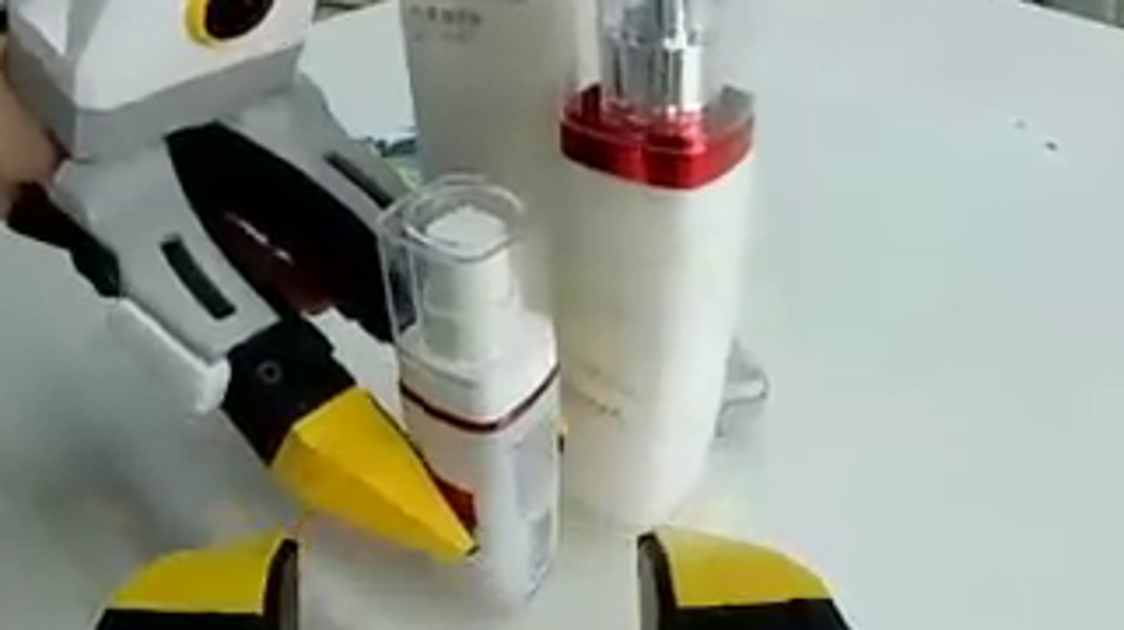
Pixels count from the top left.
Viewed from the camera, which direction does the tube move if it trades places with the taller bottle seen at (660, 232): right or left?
Right.
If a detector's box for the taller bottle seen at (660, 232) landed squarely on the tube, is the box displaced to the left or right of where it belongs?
Left.
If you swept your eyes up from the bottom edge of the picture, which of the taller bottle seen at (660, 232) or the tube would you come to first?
The taller bottle.
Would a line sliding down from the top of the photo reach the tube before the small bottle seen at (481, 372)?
Yes.
